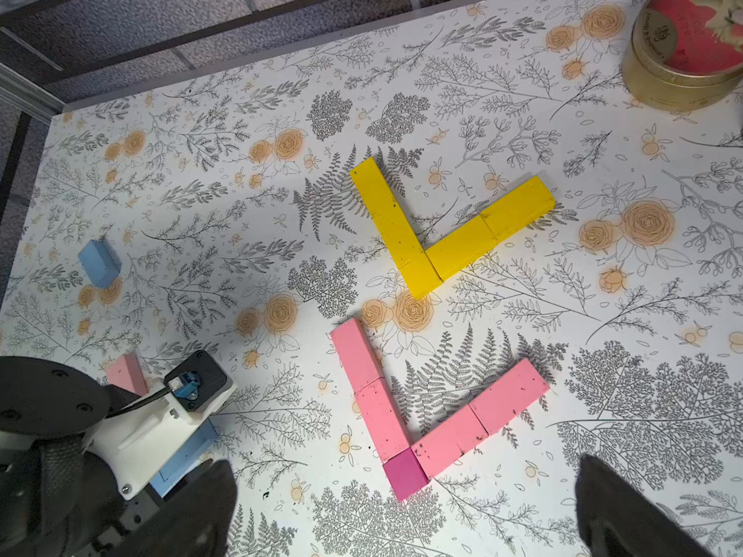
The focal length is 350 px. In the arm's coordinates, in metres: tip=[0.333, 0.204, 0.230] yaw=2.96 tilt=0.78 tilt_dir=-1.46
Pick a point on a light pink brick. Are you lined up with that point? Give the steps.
Light pink brick: at (382, 414)
Spot straight below the gripper: (474, 418)
Gap right in the image: about -0.079 m
Gap up in the image: about 0.001 m
Image right, in the arm's axes = (cos(yaw), sin(yaw)) = (cos(2.96), sin(2.96)) = (-0.984, 0.181)
Image up, in the arm's axes = (-sin(yaw), cos(yaw)) = (-0.181, -0.984)
Move = gap right * image right + gap up * image up = -0.079 * (-0.984, 0.181) + 0.001 * (-0.181, -0.984) = (0.078, -0.015) m
New position = tip + move = (0.333, 0.204) + (0.078, -0.015) = (0.411, 0.189) m
Distance to move = sqrt(0.078^2 + (-0.015)^2) = 0.079 m
Lined up (within 0.02 m)? 0.079 >= 0.02, so no
